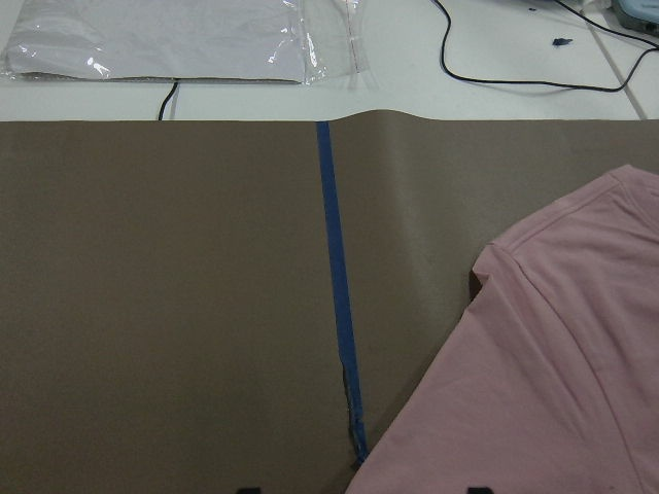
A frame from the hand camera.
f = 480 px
What is the depth value of the shirt at column 555, row 361 (mm)?
294
camera to the spot at pixel column 479, row 308 distance pls
Give it in mm.
308
How far is the plastic bag at column 176, row 36 away from the spot at pixel column 166, row 20 (mm)?
35
